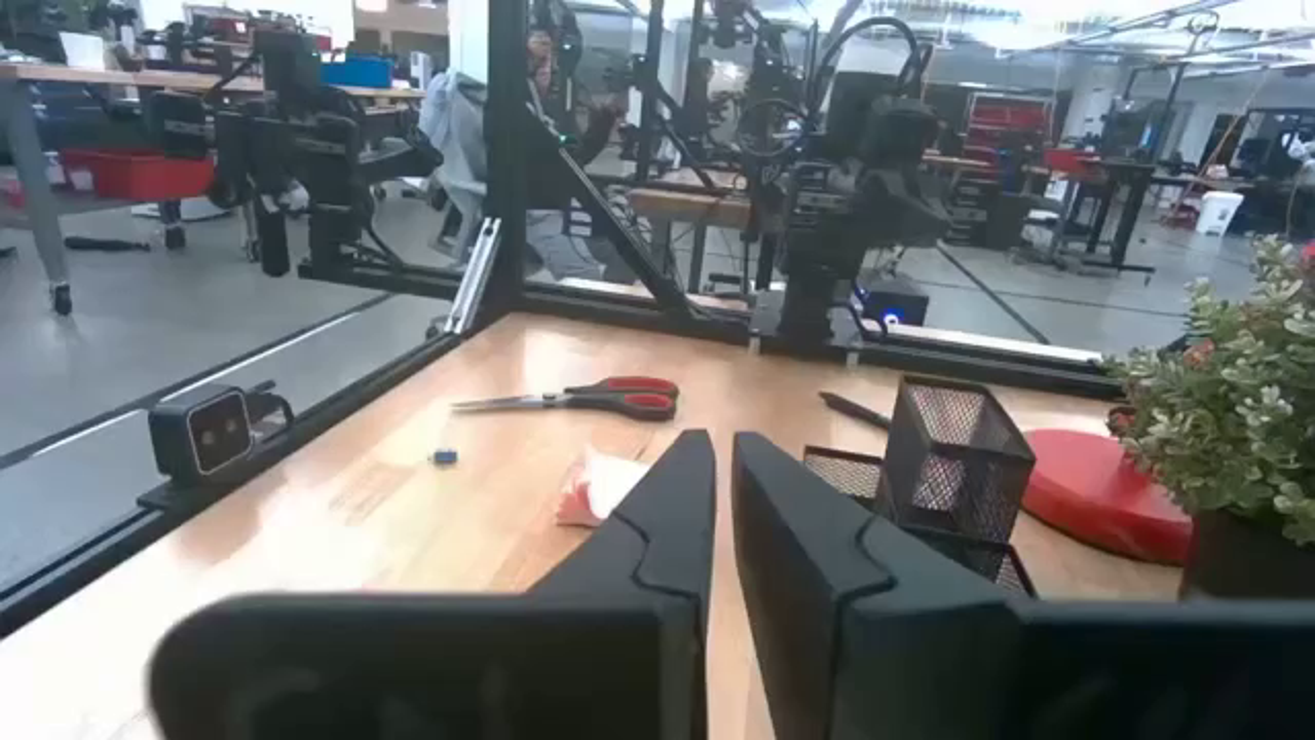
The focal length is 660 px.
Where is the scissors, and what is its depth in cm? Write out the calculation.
Pixel: (637, 397)
Edge pixels: (485, 398), (674, 398)
Size in the image = 674 - 485 = 189 px
Real size ≈ 16.1 cm
Distance from the camera = focal length × real size / size in the image = 660 × 16.1 / 189 = 56.2 cm
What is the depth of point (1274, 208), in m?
4.04
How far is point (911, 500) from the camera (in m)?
0.36
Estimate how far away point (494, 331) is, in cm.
73.4
